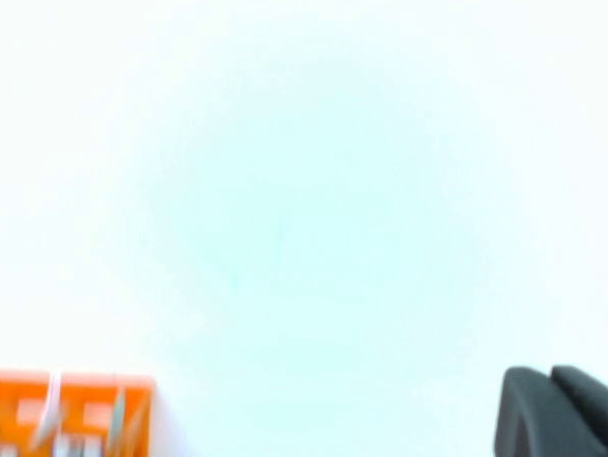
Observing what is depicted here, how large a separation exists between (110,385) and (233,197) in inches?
8.49

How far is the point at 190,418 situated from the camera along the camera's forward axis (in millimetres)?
611

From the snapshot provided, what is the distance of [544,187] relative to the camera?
58.9 centimetres

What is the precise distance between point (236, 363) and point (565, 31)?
0.44 m

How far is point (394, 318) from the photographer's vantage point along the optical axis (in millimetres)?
601

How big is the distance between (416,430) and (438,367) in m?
0.07

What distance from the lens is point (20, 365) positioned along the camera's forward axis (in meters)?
0.60

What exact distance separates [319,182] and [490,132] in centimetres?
16.6

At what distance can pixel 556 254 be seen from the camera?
1.958 feet

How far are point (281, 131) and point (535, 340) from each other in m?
0.32

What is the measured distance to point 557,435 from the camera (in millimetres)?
89

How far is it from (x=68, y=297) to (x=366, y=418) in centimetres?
31.4

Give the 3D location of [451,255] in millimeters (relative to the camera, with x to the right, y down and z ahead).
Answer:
(142, 27, 595)

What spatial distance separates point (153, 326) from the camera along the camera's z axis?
600mm

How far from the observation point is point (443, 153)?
0.58 metres

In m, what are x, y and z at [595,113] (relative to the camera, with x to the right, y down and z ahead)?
(0.270, -0.106, 0.581)

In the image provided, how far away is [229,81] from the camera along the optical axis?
0.57 metres

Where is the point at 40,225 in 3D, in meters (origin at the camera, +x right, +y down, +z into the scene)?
(-0.249, -0.003, 0.585)
